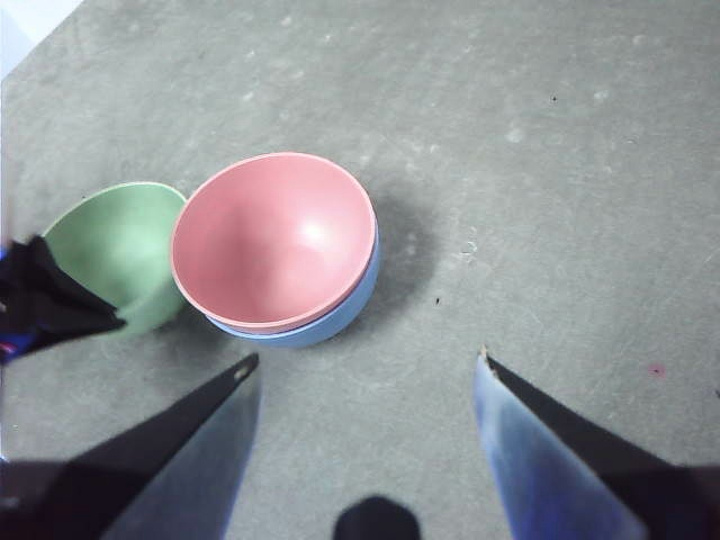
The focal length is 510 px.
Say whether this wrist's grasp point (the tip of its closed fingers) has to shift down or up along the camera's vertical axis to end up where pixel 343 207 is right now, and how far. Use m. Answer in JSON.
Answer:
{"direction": "up", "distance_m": 0.075}

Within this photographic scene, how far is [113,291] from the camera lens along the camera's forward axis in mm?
456

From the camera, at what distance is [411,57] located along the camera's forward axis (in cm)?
57.1

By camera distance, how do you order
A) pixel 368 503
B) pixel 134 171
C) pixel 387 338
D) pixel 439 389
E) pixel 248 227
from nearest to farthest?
1. pixel 368 503
2. pixel 439 389
3. pixel 387 338
4. pixel 248 227
5. pixel 134 171

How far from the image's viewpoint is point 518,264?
40.8 centimetres

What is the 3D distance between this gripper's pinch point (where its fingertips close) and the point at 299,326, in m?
0.211

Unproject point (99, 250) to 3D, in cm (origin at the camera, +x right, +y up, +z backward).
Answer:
(-24.2, 1.6, -45.8)

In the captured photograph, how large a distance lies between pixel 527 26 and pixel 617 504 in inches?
22.82

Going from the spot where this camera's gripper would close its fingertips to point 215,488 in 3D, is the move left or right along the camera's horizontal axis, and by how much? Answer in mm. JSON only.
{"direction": "left", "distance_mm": 30}

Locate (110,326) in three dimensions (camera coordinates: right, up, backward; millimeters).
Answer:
(-188, -43, -371)

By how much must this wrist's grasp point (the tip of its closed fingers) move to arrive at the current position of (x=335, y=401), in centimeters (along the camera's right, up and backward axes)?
(-2.5, -7.6, -25.3)

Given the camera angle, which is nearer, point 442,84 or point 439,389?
point 439,389

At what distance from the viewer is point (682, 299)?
363mm

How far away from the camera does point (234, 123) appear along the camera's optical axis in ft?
1.913

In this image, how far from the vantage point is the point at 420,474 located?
1.140ft

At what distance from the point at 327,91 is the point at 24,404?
43.0 centimetres

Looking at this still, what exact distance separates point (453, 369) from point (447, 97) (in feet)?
0.961

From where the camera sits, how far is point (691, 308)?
1.175ft

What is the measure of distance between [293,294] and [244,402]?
1.056 feet

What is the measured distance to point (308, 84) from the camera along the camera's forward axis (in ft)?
1.927

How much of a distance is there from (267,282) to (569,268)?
248mm

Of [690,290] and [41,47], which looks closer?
[690,290]

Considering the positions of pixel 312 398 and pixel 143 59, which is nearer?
pixel 312 398

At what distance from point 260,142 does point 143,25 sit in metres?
0.357

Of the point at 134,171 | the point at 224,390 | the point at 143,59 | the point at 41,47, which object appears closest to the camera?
the point at 224,390

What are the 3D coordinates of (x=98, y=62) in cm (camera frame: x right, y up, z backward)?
(-38.2, 29.1, -72.0)

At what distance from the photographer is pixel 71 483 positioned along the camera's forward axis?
0.058m
